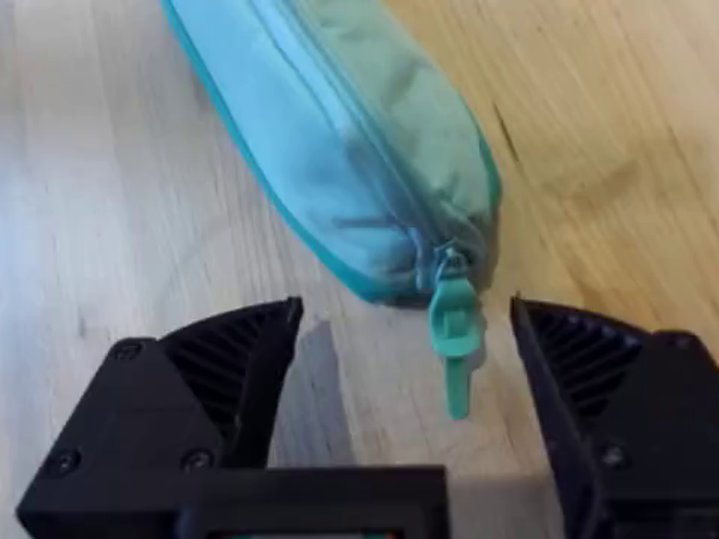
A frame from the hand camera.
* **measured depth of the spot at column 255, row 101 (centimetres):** 20.0
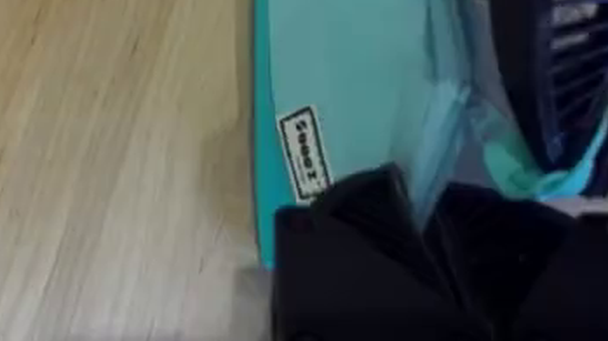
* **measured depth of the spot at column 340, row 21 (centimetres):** 21.3
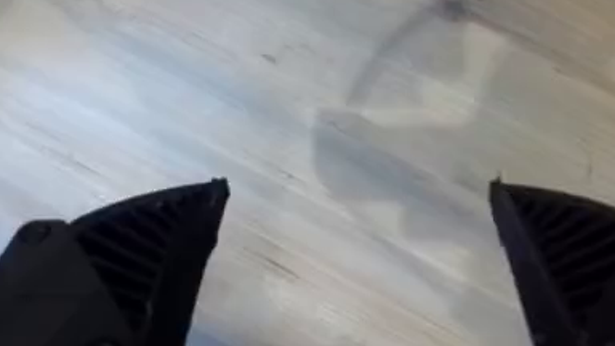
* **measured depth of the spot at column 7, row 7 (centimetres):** 39.5
